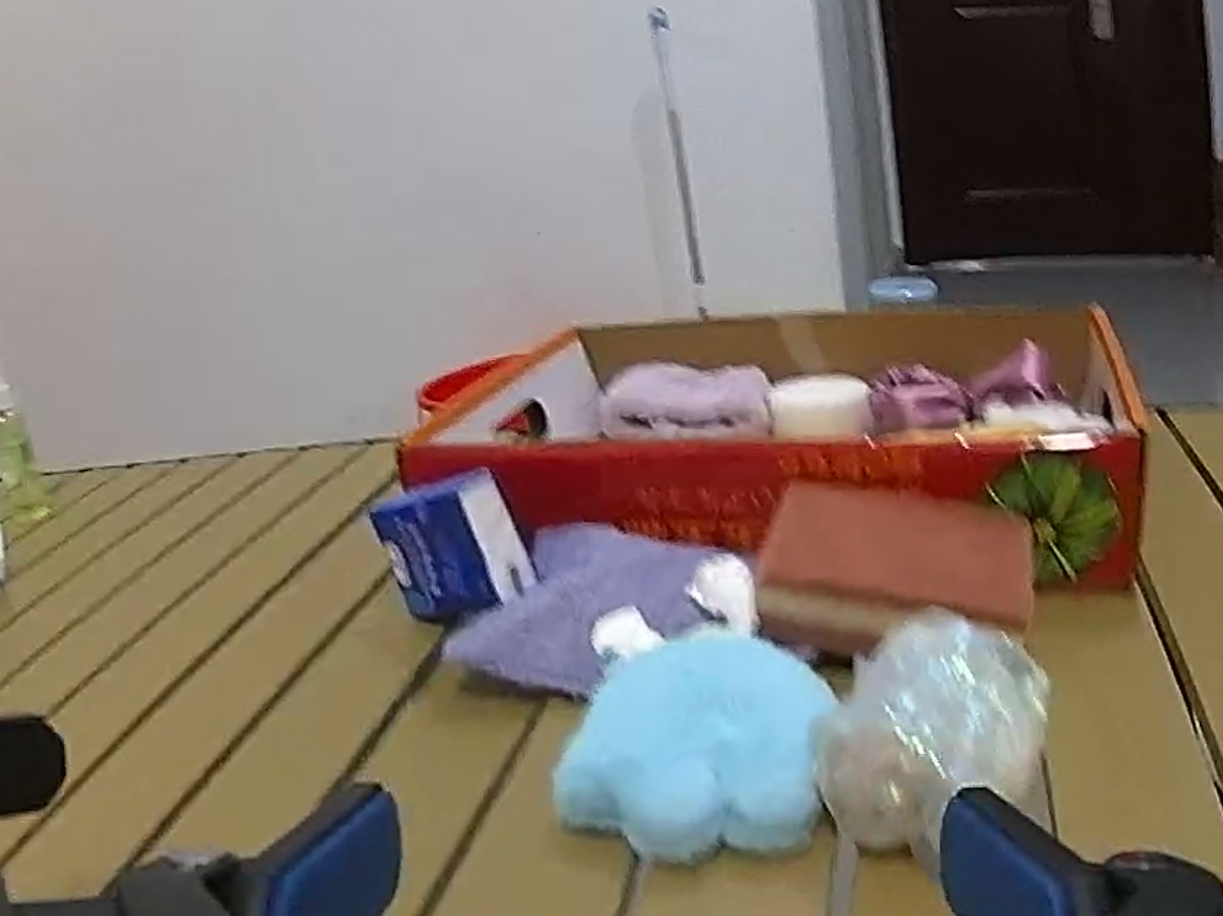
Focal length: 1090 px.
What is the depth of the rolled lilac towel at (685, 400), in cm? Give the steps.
Actual size ≈ 10.0 cm
Endpoints: (599, 400), (769, 400)
Size in pixels = 769 − 599 = 170 px
Depth = focal length × actual size / size in pixels = 1090 × 10.0 / 170 = 64.1 cm
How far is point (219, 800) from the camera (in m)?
0.357
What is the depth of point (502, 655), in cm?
39.6
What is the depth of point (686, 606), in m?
0.402
